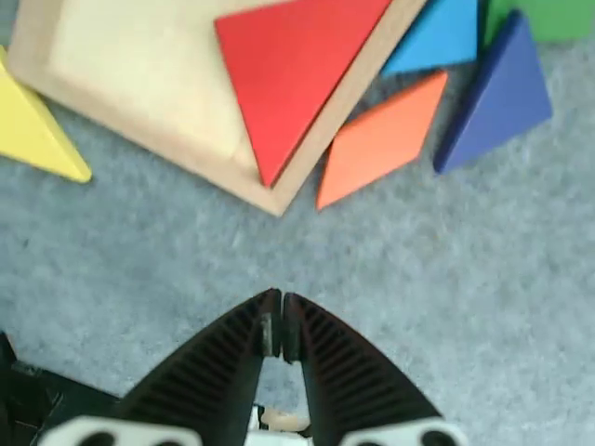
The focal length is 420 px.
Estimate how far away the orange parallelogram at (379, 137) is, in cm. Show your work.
True size ≈ 2.7 cm
Edges: (365, 112), (397, 168)
Size in the image = √((397 - 365)² + (168 - 112)²) = 64 px
Distance from the camera = focal length × true size / size in the image = 420 × 2.7 / 64 = 17.7 cm
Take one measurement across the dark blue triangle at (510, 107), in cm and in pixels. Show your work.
True size ≈ 3.2 cm
Edges: (469, 86), (540, 123)
Size in the image = √((540 - 469)² + (123 - 86)²) = 80 px
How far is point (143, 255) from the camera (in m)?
0.209
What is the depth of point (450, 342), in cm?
23.3
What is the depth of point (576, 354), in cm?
23.2
